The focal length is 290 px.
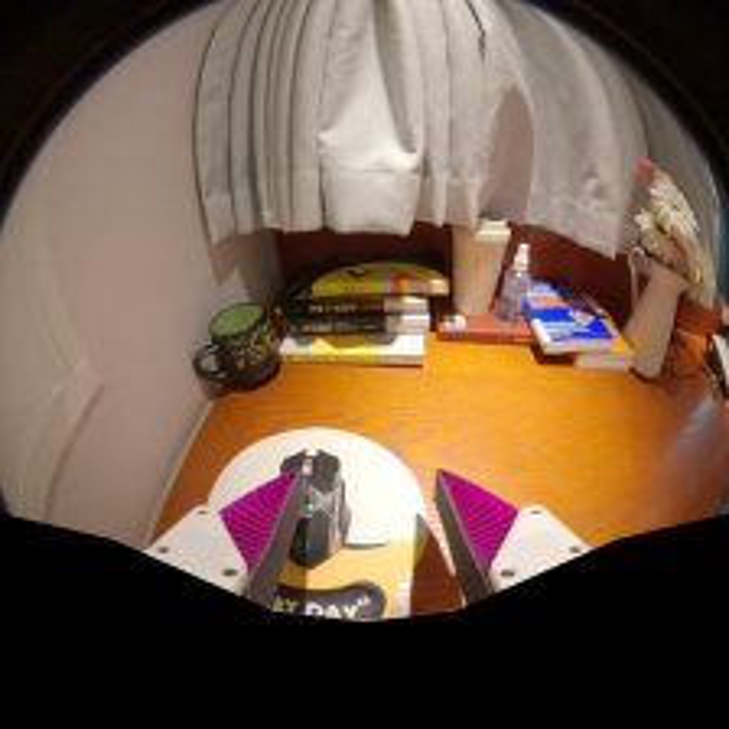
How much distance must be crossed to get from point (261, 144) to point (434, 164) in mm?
219

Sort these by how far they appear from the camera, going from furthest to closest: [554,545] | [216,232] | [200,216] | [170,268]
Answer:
[216,232] → [200,216] → [170,268] → [554,545]

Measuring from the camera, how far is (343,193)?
0.260 metres

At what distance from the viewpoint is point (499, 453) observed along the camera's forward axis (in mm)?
283

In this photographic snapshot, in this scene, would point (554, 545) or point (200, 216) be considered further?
point (200, 216)

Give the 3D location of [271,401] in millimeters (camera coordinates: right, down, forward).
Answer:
(-127, 52, 370)

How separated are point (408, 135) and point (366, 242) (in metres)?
0.293

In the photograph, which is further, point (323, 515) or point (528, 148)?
point (528, 148)

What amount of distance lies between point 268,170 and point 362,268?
0.749 feet

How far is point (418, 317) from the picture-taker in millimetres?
396

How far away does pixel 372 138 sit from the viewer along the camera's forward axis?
0.754 feet

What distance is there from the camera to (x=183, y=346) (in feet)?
1.024

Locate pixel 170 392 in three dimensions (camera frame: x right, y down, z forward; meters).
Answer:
(-0.239, 0.035, 0.290)

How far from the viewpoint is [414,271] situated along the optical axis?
430mm

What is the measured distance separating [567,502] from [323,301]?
1.402 ft

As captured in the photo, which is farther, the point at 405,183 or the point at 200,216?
the point at 200,216

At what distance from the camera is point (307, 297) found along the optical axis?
17.11 inches

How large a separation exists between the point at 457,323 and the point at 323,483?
0.318m

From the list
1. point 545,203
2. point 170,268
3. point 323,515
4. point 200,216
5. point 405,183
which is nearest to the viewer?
point 323,515

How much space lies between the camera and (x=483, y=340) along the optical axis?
426 millimetres

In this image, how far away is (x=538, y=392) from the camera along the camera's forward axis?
1.126 ft

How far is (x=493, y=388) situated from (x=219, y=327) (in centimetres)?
37.8

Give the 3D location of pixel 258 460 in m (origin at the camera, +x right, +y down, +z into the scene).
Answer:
(-0.123, 0.112, 0.299)
